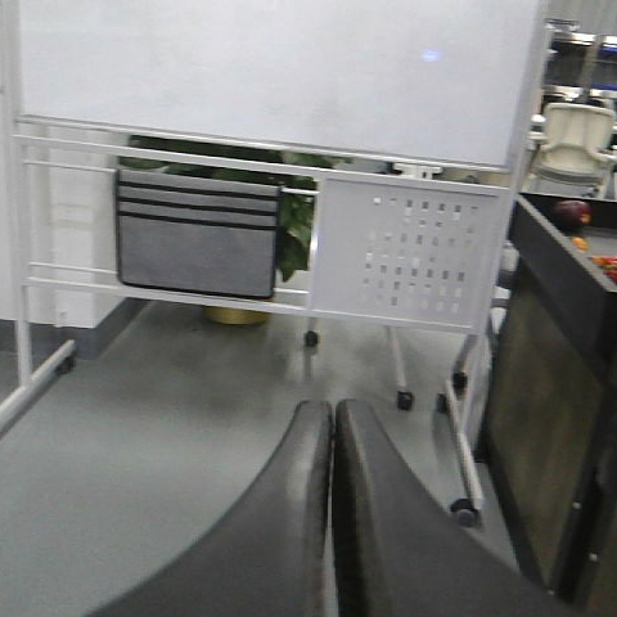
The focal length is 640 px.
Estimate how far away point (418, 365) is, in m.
2.318
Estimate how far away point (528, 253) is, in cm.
137.2
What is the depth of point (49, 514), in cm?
144.9
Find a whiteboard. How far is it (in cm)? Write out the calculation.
Pixel: (396, 80)
Edges: (19, 84), (535, 84)
Span in the image = 535 − 19 = 516 px
Physical span ≈ 118.1 cm
Distance = focal length × physical span ÷ span in the image = 640 × 118.1 ÷ 516 = 146.5 cm
